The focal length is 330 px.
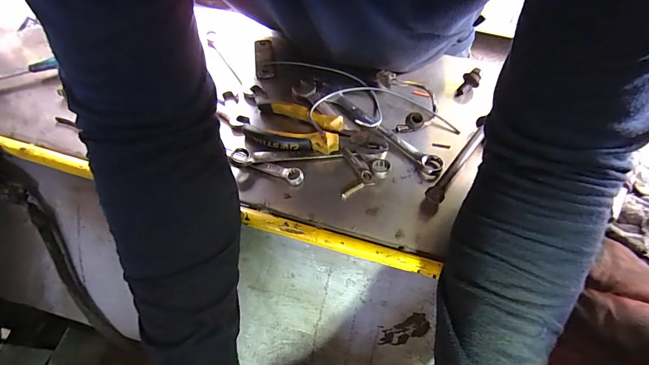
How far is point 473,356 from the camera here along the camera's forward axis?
233mm

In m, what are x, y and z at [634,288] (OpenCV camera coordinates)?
(0.256, 0.088, 0.275)

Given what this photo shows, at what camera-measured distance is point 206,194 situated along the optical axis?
0.911 ft

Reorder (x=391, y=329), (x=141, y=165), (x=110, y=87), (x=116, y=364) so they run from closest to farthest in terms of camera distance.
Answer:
(x=110, y=87)
(x=141, y=165)
(x=391, y=329)
(x=116, y=364)

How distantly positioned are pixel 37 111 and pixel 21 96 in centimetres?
4.1

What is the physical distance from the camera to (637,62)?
19.3 centimetres

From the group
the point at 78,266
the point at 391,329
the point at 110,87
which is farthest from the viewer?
the point at 78,266

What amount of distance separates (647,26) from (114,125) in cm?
34.3

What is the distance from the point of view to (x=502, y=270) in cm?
24.3

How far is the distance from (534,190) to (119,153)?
1.029 ft

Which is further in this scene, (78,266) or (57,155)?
(78,266)

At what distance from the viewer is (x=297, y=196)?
34.4 cm

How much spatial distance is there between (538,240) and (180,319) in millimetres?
272

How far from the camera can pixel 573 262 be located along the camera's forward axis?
0.238m

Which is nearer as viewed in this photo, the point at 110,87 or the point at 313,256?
the point at 110,87

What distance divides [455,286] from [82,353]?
22.31 inches

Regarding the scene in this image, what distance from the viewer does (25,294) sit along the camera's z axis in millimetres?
437

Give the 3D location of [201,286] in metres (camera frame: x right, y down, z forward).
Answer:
(-0.098, 0.083, 0.266)

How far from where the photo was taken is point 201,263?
267mm

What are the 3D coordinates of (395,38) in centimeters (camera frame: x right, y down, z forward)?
(7.2, -14.6, 33.9)

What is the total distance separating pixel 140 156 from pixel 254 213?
0.374 ft

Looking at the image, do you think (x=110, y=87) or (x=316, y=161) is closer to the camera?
(x=110, y=87)

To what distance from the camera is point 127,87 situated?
0.231 metres
